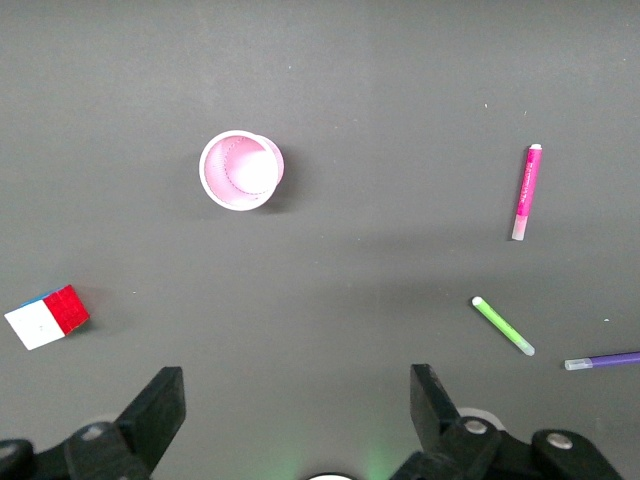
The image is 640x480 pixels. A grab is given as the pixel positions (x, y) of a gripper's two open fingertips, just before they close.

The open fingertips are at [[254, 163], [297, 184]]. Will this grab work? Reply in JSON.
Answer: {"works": true}

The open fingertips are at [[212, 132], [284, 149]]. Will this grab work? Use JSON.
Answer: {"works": true}

